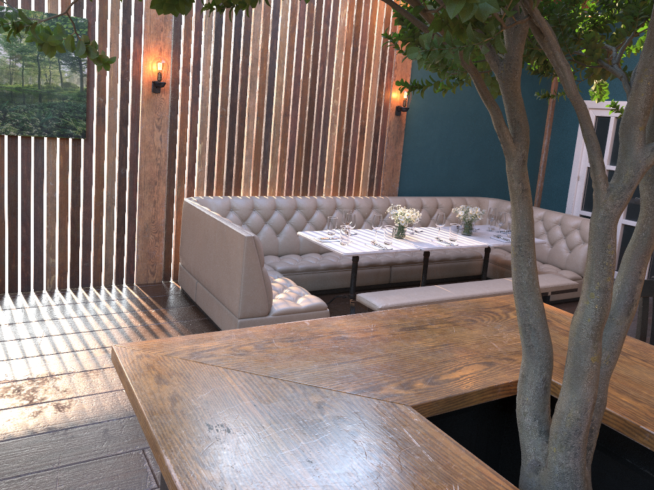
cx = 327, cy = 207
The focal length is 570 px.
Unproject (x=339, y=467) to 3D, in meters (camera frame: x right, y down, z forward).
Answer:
(0.03, 0.55, 1.19)

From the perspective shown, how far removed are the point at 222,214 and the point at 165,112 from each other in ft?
3.52

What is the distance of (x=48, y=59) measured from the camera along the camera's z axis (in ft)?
15.0

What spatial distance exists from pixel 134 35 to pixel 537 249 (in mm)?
4792

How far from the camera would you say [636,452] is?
191cm

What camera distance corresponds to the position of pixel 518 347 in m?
1.94

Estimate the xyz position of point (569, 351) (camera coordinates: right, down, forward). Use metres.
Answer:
(0.54, 0.32, 1.26)

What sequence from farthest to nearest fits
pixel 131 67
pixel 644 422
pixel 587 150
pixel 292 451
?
1. pixel 131 67
2. pixel 644 422
3. pixel 292 451
4. pixel 587 150

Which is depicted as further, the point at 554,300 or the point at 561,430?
the point at 554,300

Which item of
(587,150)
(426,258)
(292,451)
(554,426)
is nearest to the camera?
(587,150)

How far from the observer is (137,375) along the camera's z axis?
4.94 ft

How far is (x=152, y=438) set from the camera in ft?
4.11

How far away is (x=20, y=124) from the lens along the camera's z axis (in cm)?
456

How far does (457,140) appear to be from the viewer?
7116 millimetres

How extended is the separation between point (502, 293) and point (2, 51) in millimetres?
4487

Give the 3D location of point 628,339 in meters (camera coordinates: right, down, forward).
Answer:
(1.13, 0.49, 2.11)

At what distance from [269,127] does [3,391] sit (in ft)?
11.0

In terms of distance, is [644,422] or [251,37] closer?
[644,422]

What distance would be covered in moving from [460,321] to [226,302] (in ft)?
7.93

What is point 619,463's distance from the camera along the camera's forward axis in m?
1.92

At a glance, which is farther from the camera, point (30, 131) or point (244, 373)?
point (30, 131)

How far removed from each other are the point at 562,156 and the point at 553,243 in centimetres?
192

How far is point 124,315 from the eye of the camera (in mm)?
4545
